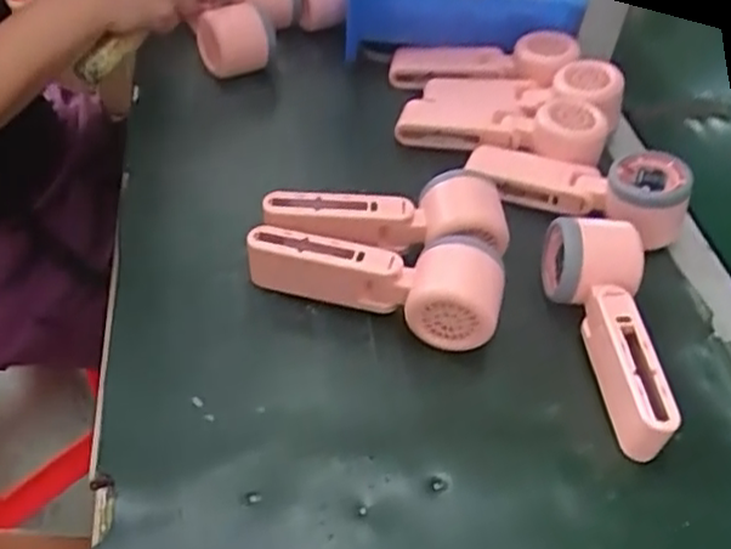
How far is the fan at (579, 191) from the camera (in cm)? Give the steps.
Edge pixels: (473, 150), (683, 223)
Real span ~ 16.9 cm
Apparent span = sqrt((683 - 473)**2 + (223 - 150)**2) = 222 px
Focal length ~ 770 px
Distance = focal length * real span / apparent span = 770 * 16.9 / 222 = 58.6 cm
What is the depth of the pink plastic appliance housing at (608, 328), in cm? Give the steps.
Edge pixels: (582, 218), (636, 462)
Real span ~ 15.9 cm
Apparent span = sqrt((636 - 582)**2 + (462 - 218)**2) = 250 px
Distance = focal length * real span / apparent span = 770 * 15.9 / 250 = 49.0 cm
